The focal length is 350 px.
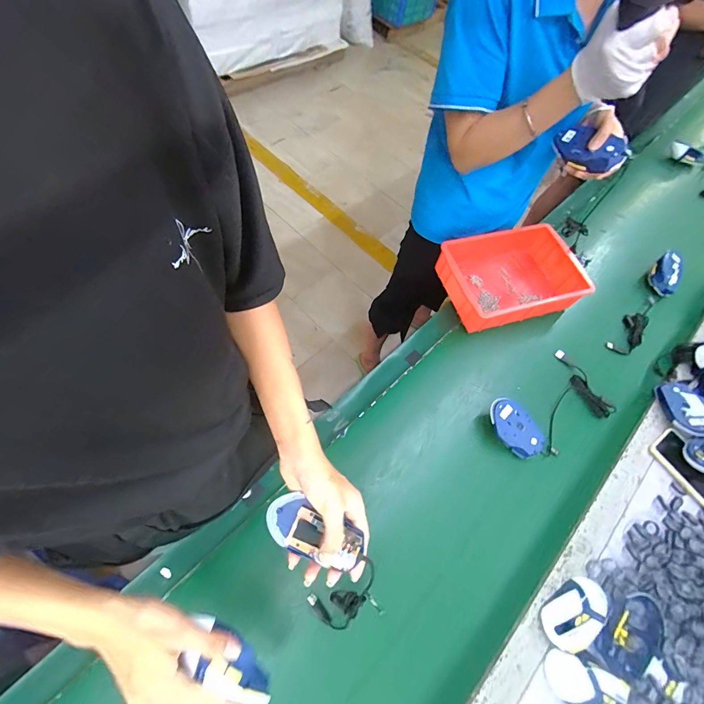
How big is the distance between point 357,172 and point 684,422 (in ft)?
6.22

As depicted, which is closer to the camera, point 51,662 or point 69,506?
point 69,506

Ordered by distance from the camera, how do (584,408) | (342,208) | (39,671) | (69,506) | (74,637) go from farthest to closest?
(342,208)
(584,408)
(39,671)
(74,637)
(69,506)

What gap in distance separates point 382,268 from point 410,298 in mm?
751

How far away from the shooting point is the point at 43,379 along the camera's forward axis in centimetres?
18.3

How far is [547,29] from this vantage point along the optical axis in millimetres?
530

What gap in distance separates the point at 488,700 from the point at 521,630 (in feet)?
0.34

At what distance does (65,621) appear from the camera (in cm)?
32.5

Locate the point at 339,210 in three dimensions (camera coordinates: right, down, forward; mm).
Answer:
(-67, -772, 1911)

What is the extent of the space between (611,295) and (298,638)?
3.211 feet

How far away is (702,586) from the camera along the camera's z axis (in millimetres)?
560

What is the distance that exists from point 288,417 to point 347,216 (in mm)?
1699

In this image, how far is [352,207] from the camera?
77.69 inches

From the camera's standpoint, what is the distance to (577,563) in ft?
1.90

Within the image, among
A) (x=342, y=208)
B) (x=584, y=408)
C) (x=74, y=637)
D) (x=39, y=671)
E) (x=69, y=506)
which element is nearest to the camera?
(x=69, y=506)

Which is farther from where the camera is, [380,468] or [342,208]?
[342,208]

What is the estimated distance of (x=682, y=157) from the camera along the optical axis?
106.7 cm

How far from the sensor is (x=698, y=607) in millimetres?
543

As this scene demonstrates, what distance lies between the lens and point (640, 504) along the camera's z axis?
63.6 cm

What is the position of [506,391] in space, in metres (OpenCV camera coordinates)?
(0.314, 0.080, 0.713)

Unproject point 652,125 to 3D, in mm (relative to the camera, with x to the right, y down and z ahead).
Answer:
(960, -722, 1117)

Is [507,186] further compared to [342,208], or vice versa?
[342,208]

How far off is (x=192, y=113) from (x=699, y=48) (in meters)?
1.49
